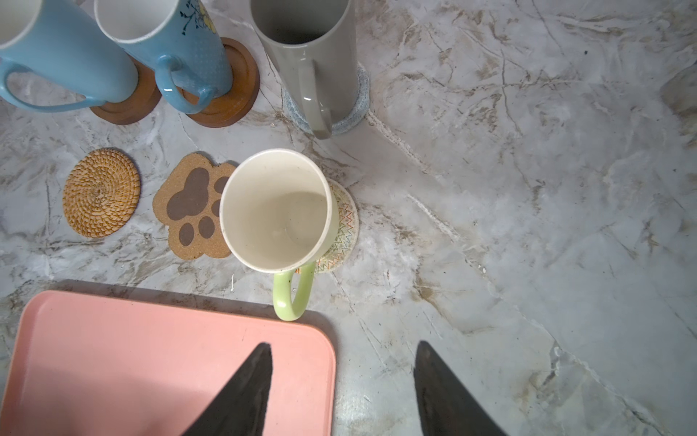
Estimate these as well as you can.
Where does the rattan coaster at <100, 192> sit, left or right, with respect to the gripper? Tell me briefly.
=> Left.
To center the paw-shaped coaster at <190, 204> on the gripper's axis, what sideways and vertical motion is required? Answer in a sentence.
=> The alignment correction needed for the paw-shaped coaster at <190, 204> in the gripper's own frame is 7.2 in left and 1.2 in down.
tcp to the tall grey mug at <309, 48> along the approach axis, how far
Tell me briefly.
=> Something like 5.6 in.
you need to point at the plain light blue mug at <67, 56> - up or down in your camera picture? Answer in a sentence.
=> Go up.
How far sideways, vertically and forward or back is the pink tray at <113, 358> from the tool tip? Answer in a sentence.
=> Move 10.6 in left, 7.0 in down and 4.7 in forward.
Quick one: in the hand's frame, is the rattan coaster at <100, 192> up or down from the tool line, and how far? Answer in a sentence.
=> The up/down move of the end effector in its own frame that lines it up with the rattan coaster at <100, 192> is 1.0 in down.
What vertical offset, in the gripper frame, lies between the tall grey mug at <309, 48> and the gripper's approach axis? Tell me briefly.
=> Around 4.3 in up, I think.
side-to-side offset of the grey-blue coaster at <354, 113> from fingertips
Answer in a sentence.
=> It's 0.4 in right.
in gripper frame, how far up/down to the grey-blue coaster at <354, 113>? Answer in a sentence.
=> The up/down move of the end effector in its own frame that lines it up with the grey-blue coaster at <354, 113> is 2.4 in up.
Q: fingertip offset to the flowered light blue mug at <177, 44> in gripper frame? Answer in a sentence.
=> Travel 5.8 in left, 4.6 in up and 7.5 in forward.
